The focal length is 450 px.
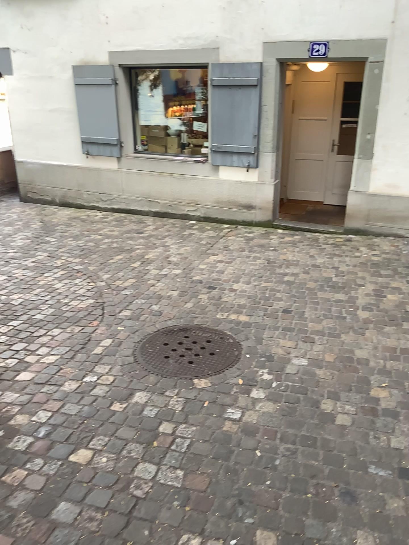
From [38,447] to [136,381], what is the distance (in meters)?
0.70

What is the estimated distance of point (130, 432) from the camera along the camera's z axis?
2.30 metres

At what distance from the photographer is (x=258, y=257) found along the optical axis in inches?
193

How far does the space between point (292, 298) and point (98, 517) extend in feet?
8.13

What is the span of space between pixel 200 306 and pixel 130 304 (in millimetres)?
607

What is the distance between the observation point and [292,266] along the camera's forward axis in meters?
4.60

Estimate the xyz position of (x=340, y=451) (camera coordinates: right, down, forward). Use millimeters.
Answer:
(642, 865, 2119)

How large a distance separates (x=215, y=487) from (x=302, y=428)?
0.59 metres

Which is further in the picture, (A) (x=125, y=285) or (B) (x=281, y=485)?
(A) (x=125, y=285)

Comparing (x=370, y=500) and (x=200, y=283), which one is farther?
(x=200, y=283)

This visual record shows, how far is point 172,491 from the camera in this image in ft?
6.30

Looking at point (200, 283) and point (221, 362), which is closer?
point (221, 362)

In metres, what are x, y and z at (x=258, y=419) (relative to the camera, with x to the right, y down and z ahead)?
(0.28, 0.80, 2.37)

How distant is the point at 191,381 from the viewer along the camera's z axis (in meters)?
2.74

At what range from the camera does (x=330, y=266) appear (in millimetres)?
4562

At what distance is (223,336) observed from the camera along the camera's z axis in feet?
10.8

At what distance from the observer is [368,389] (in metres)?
2.59

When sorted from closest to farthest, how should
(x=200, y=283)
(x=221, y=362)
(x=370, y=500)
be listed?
(x=370, y=500) → (x=221, y=362) → (x=200, y=283)

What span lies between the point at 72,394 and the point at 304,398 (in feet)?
4.37

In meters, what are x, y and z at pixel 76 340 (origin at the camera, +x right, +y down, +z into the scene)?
(-0.92, 0.54, 3.29)

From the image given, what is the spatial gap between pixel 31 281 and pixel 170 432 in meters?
2.83

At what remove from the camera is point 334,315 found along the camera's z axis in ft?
11.6

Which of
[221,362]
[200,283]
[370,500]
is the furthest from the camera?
[200,283]
